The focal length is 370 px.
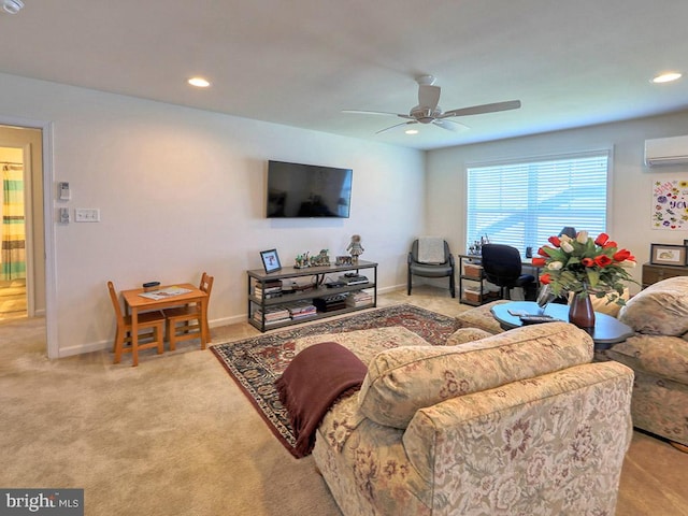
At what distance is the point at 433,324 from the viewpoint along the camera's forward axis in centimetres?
422

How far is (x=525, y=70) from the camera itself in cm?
275

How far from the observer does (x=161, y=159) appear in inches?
142

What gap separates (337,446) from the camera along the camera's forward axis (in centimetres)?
127

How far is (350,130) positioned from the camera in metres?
4.65

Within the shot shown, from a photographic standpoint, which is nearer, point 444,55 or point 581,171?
point 444,55

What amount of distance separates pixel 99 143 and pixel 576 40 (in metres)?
3.79

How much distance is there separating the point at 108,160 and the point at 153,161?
38cm

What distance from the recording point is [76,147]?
3.19 metres

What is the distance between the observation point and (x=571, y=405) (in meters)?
1.17

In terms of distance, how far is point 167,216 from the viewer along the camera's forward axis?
369cm

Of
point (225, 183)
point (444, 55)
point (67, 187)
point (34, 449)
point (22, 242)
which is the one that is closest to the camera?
point (34, 449)

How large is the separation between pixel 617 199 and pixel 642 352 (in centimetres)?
295

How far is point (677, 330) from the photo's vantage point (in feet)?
6.83

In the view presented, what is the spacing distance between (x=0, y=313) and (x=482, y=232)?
660 centimetres

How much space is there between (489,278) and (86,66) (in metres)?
4.64

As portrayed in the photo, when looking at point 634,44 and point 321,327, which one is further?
point 321,327

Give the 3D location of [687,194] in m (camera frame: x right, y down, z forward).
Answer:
(3.57, -0.67, 3.81)

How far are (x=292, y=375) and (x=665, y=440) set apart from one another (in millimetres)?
2176

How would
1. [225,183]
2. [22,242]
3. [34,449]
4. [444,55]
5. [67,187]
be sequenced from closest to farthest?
[34,449], [444,55], [67,187], [225,183], [22,242]

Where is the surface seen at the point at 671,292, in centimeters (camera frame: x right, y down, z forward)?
(190, 20, 213)

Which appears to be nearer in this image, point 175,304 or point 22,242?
point 175,304

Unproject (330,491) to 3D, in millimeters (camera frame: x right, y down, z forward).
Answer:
(-63, 1101, 1727)
